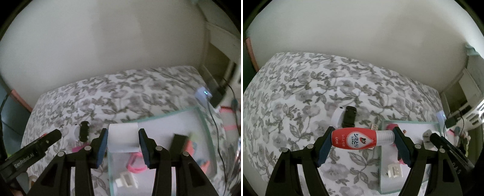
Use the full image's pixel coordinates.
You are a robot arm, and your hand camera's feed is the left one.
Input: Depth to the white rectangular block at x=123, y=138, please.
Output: The distance between the lens and the white rectangular block at x=123, y=138 is 11.3 cm.
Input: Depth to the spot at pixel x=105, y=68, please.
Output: The distance between the lens and the spot at pixel x=105, y=68 is 48.8 cm.
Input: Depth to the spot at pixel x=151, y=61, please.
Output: The distance between the lens and the spot at pixel x=151, y=61 is 43.2 cm.
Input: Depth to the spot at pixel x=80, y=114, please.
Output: The distance between the lens and the spot at pixel x=80, y=114 is 36.2 cm.
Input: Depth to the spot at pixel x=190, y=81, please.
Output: The distance between the lens and the spot at pixel x=190, y=81 is 31.3 cm.
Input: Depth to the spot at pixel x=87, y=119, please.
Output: The distance between the lens and the spot at pixel x=87, y=119 is 33.8 cm.
